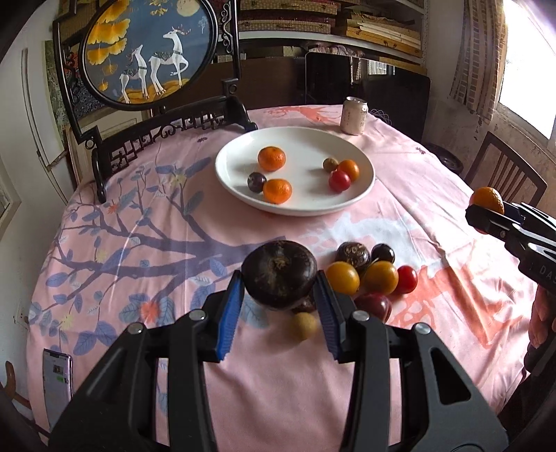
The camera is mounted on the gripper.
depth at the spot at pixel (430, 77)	101.6 cm.
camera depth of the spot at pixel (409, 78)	98.5 cm.
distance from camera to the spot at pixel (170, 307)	19.1 cm.
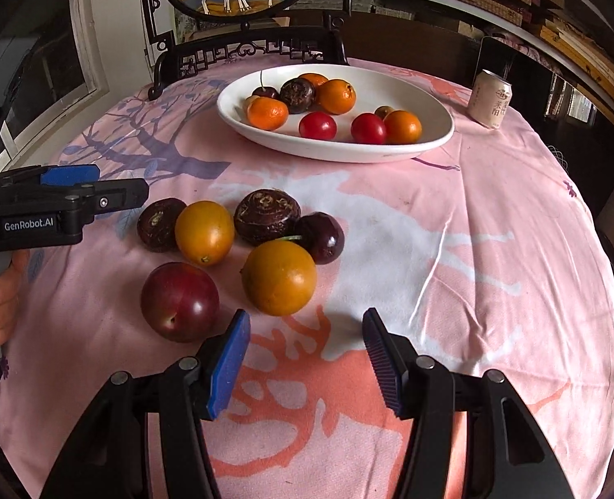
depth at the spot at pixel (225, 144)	22.1 cm.
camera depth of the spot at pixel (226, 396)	7.8 cm.
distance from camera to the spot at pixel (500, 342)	11.0 cm.
